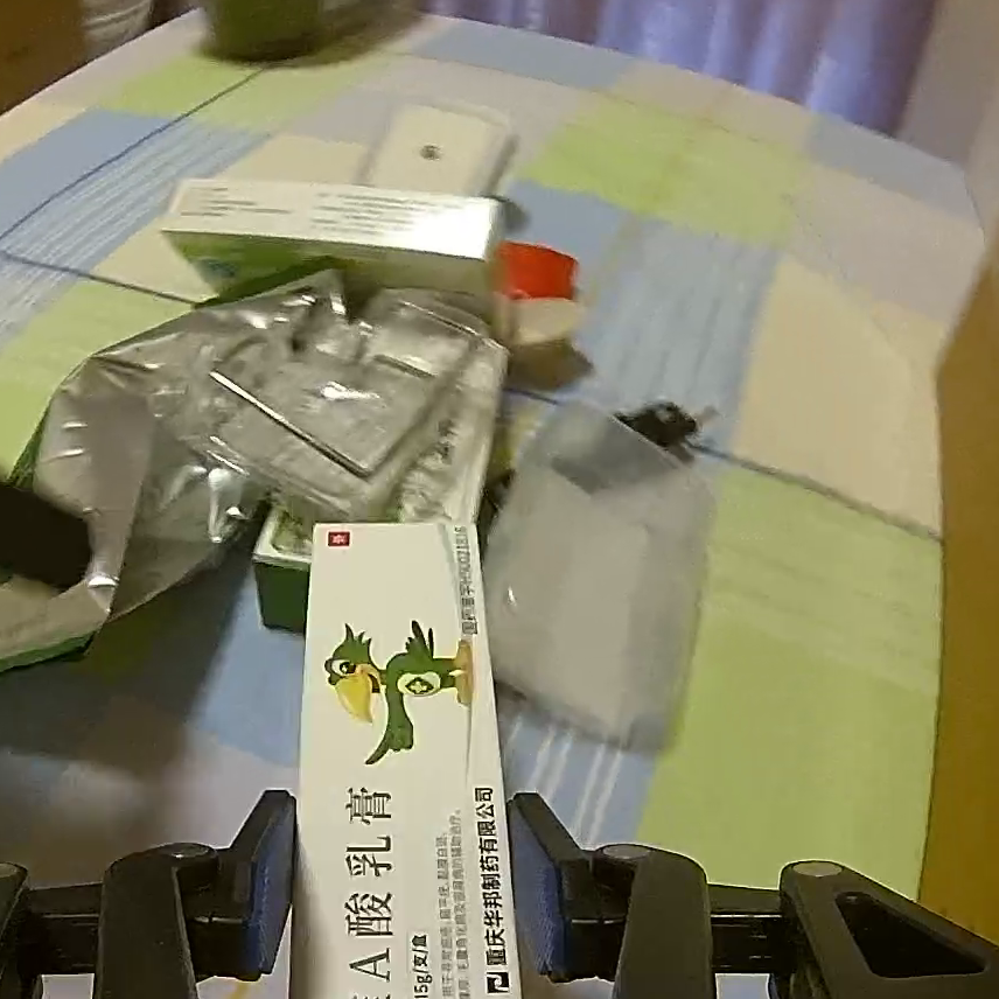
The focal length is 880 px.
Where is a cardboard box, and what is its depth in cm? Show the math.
Location: (402, 847)
Edge pixels: (299, 788), (501, 788)
Size in the image = 501 − 299 = 202 px
Real size ≈ 3.2 cm
Distance = focal length × real size ÷ size in the image = 880 × 3.2 ÷ 202 = 13.9 cm
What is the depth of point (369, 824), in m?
0.13
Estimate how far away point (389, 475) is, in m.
0.24
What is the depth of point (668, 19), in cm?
119.3
